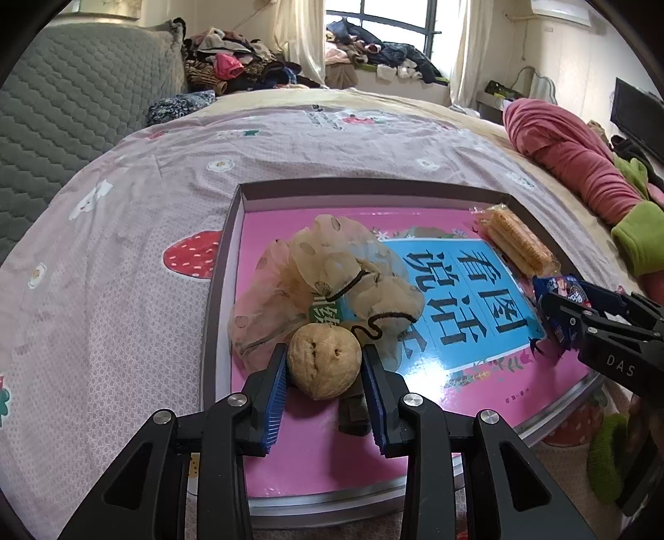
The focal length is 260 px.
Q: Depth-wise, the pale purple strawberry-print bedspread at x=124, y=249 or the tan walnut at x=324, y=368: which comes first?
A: The tan walnut
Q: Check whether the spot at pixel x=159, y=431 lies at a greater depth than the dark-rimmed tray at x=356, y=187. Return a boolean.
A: False
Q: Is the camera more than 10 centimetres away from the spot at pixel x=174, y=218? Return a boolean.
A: True
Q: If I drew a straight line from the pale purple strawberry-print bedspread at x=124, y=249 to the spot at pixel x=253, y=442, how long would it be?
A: 21.4 centimetres
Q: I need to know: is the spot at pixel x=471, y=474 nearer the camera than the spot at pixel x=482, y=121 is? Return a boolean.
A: True
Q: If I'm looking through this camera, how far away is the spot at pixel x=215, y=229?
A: 20.1 centimetres
